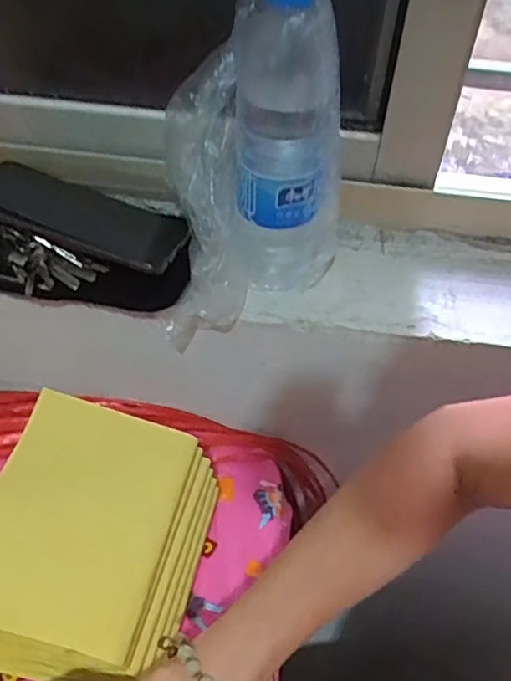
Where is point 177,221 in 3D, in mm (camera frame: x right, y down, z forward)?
(-68, -103, 551)

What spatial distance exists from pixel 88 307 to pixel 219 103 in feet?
0.605

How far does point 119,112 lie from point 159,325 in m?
0.170

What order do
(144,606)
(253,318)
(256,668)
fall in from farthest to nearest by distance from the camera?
1. (253,318)
2. (144,606)
3. (256,668)

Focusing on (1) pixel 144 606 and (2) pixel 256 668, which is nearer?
(2) pixel 256 668

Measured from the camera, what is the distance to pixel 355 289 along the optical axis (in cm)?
52.3

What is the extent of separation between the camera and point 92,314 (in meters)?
0.507

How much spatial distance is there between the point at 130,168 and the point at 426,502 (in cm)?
36.0

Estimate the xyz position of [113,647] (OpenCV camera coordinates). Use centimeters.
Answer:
(-8.1, 17.6, 35.2)

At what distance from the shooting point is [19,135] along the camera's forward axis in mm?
535

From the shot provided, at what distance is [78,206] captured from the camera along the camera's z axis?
0.546 m

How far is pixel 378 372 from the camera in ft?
1.691

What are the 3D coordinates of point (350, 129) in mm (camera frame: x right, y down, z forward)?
(74, -164, 494)

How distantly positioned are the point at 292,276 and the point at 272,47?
0.171 m

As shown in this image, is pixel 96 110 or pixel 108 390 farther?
pixel 108 390

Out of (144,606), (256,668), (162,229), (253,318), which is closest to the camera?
(256,668)

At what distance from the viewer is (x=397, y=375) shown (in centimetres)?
51.6

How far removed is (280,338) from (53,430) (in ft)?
0.610

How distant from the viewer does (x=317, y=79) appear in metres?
0.425

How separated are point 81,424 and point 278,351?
16.8 cm

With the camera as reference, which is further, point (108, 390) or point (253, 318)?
point (108, 390)

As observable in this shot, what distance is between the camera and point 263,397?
0.549 metres

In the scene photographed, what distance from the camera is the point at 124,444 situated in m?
0.433
